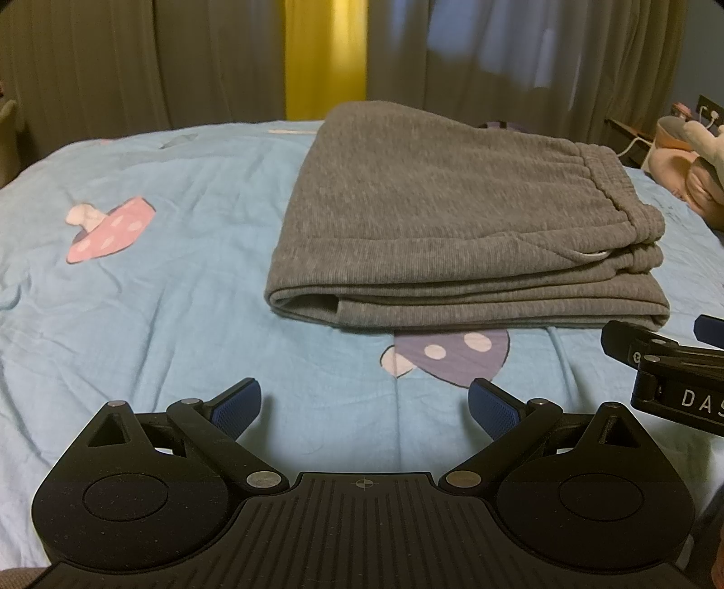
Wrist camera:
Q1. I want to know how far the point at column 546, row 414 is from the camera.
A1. 7.9 centimeters.

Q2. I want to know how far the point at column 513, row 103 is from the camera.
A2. 105.5 centimeters.

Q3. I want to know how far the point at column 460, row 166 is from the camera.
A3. 28.0 centimeters.

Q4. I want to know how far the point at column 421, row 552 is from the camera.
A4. 4.3 centimeters.

